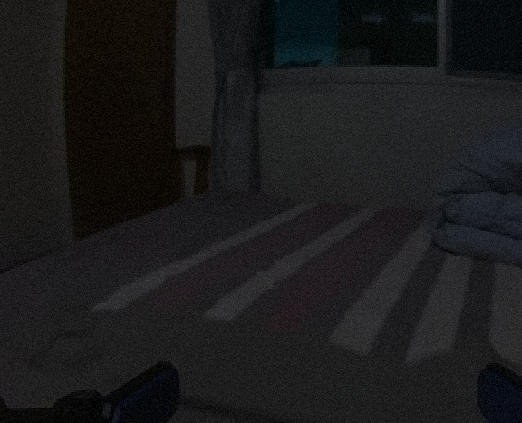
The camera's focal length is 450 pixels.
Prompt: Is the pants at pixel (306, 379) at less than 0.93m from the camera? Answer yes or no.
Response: yes

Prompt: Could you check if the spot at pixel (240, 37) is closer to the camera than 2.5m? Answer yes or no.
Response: yes

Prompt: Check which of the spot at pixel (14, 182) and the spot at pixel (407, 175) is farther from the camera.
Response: the spot at pixel (14, 182)

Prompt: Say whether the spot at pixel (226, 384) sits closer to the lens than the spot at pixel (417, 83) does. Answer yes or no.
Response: yes

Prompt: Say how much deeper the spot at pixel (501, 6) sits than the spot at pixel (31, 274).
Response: 0.65m

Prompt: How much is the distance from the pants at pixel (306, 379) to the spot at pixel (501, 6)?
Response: 1.73m

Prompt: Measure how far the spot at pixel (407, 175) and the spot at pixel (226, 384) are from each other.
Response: 1.47m

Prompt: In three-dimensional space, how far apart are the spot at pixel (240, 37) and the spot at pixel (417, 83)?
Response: 0.75m

